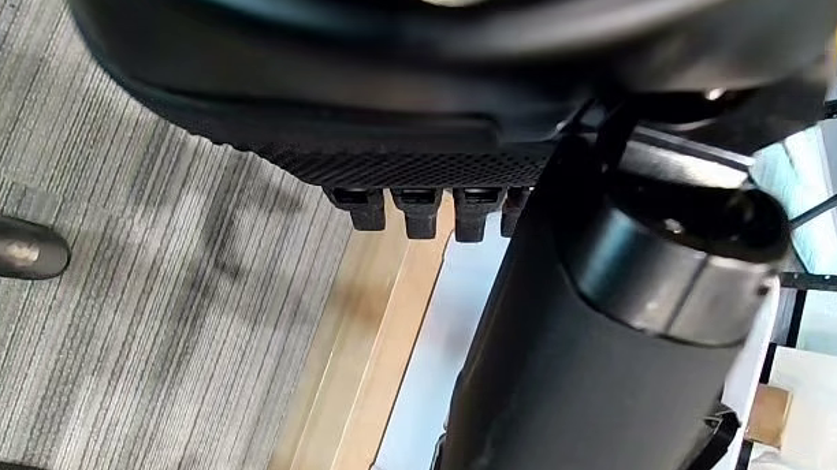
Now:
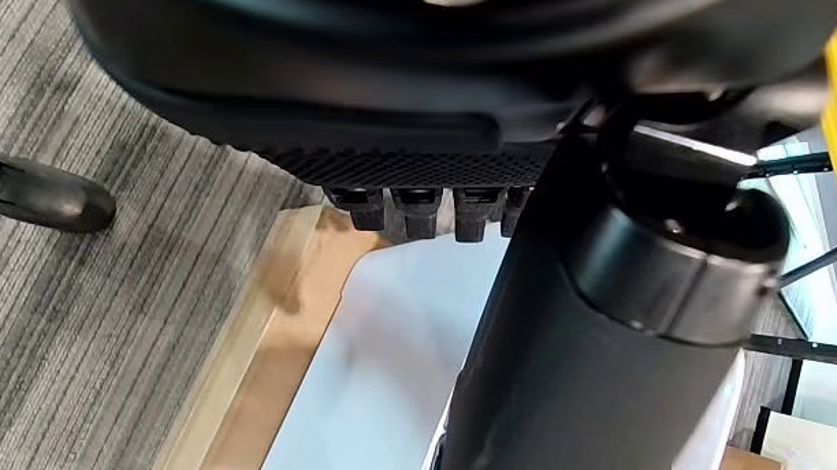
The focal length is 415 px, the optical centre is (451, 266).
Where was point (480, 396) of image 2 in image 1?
on the gripper
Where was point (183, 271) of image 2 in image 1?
[300, 250]
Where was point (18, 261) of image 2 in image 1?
[177, 251]
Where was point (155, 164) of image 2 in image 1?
hidden
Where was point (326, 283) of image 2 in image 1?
[430, 252]
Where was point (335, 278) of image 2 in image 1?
[437, 247]
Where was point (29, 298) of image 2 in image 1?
[188, 281]
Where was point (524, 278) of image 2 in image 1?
on the gripper
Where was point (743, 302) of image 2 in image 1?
on the gripper
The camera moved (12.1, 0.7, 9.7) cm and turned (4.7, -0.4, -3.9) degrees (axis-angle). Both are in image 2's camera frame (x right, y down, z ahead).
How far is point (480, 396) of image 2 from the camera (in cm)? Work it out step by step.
Match in image 1: it moves with the camera, so can't triangulate
Depth by eye ≈ 8.3 cm
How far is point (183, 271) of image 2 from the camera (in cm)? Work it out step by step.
Match in image 1: (300, 250)
Lens distortion: small
Corrected for the turn = (300, 250) rotated by (-4.7, 0.4, 3.9) degrees = (304, 274)
Shift in x = 304 - 183 = 121 px
Pixels from centre = 304 - 451 = -147 px
Depth = (focal length × move right - pixels from centre × move ahead) / shift = (415 × 12.1 - (-147) × 9.7) / 121 = (5021.5 - (-1425.9)) / 121 = 6447.4 / 121 = 53.3 cm
